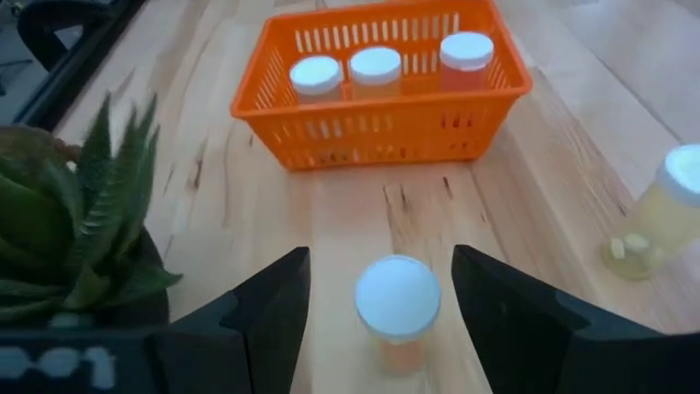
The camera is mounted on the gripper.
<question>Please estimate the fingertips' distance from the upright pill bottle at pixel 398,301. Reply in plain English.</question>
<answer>The upright pill bottle at pixel 398,301 is located 1.2 centimeters from the end effector's fingertips.</answer>
